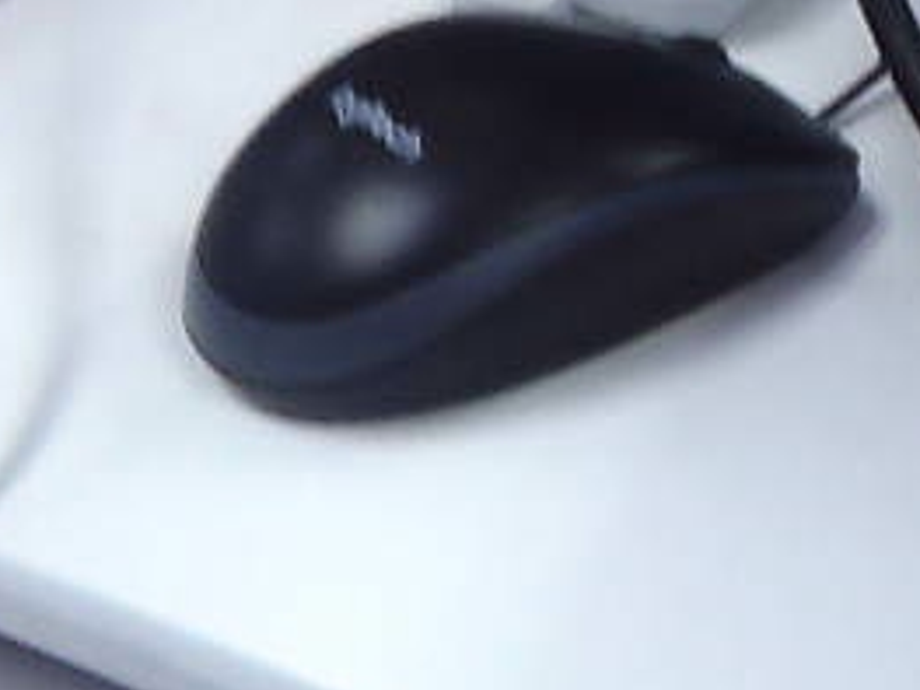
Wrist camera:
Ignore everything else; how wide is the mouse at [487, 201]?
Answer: roughly 5.4 cm
